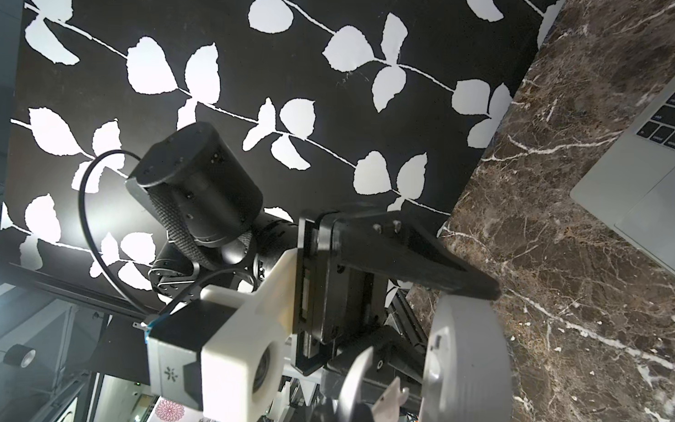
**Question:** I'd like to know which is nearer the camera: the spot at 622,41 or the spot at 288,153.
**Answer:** spot at 622,41

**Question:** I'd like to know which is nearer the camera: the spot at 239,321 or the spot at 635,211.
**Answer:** spot at 239,321

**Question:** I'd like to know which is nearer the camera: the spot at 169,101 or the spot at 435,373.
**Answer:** spot at 435,373

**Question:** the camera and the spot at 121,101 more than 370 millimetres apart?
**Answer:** Yes.

